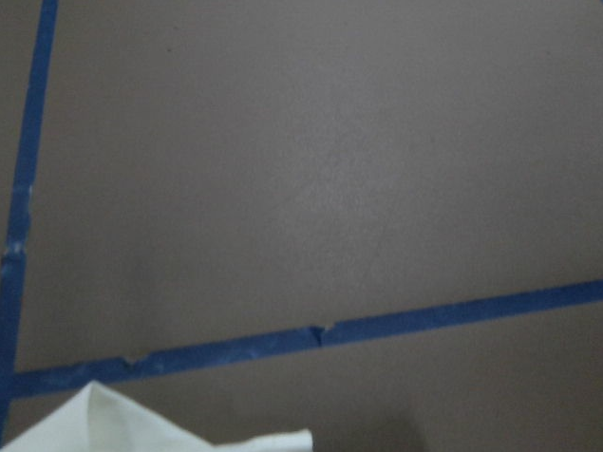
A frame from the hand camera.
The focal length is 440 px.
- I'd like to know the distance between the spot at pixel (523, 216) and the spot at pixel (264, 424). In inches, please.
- 6.5 in
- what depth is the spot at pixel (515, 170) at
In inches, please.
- 9.7 in
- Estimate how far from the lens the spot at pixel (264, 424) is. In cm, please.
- 17.4 cm
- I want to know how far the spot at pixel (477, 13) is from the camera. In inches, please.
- 12.4 in
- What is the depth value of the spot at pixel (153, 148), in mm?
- 237 mm
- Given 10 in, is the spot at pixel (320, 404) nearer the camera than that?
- yes
